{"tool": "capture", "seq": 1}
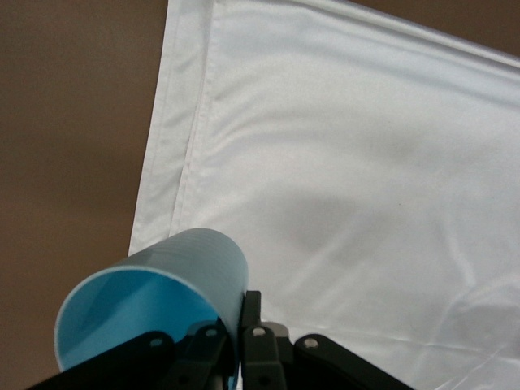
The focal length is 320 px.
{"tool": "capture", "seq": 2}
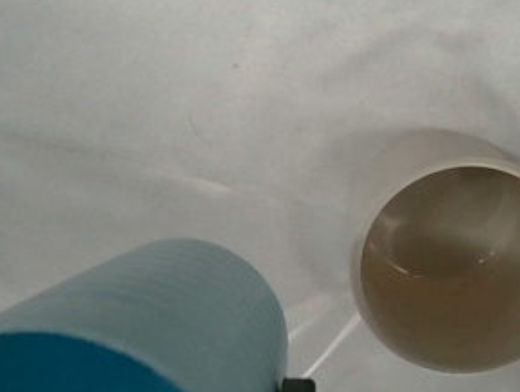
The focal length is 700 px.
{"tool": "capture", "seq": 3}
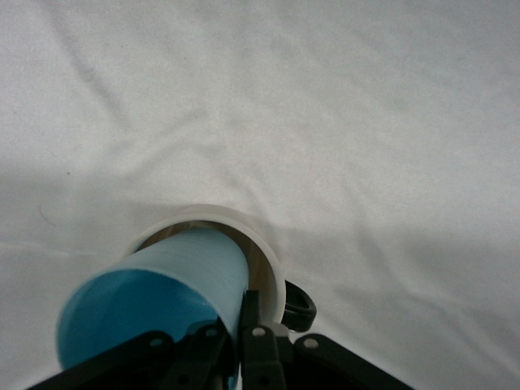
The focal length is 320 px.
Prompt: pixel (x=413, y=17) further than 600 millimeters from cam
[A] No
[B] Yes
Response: A

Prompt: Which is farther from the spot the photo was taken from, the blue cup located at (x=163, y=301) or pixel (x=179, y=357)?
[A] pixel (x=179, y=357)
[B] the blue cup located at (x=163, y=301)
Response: B

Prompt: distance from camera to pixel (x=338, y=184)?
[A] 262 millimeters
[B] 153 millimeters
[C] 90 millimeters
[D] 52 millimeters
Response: A

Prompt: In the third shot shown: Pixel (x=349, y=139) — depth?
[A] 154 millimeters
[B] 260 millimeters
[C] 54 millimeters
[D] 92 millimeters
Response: B

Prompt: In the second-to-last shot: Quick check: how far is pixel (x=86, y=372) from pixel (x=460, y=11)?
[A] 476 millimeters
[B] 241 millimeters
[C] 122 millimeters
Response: B

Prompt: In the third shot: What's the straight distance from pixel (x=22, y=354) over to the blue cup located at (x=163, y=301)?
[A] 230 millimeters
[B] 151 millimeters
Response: B

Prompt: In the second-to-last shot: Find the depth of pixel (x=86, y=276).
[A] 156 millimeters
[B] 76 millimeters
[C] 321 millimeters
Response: A

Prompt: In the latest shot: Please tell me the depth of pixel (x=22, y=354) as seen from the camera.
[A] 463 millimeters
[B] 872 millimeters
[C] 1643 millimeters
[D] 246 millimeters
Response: D

